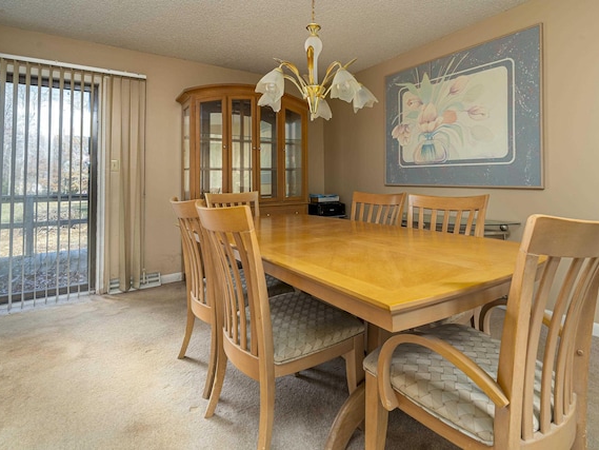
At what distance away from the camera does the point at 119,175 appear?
315cm

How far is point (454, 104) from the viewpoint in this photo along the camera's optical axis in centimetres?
279

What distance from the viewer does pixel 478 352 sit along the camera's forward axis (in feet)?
3.35

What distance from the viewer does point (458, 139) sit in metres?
2.79

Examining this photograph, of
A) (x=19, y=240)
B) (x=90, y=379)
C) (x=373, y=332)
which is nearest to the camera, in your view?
(x=373, y=332)

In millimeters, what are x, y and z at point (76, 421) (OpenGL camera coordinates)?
(-924, -812, -1425)

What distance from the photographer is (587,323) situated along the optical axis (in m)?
0.90

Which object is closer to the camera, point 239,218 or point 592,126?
point 239,218

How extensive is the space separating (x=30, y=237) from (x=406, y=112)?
3.45 metres

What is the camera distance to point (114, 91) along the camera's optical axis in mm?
3083

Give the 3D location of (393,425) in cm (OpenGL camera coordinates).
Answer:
(38, -80, -135)

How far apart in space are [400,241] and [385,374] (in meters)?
0.73

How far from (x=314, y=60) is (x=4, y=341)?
254 cm

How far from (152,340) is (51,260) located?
1455mm

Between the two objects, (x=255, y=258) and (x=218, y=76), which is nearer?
(x=255, y=258)

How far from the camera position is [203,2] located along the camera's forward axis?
94.1 inches

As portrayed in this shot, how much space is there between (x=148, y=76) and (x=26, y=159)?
1.29 metres

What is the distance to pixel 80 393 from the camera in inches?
63.6

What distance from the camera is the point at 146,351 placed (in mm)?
2025

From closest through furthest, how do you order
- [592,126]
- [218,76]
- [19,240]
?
[592,126]
[19,240]
[218,76]

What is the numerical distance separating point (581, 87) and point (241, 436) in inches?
109

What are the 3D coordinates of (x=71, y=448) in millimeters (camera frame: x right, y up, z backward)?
(-844, -826, -1273)

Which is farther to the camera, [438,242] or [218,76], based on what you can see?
[218,76]
